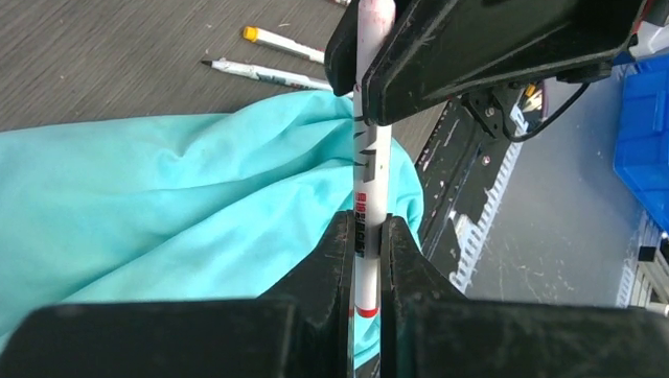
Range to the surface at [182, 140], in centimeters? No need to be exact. 29 centimeters.
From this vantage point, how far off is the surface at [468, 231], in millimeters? 471 millimeters.
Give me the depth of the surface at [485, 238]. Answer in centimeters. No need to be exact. 49 centimeters.
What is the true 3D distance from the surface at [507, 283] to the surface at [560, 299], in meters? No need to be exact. 0.13 meters.
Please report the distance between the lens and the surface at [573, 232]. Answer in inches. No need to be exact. 24 inches.
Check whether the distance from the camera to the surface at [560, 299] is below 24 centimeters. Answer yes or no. No.
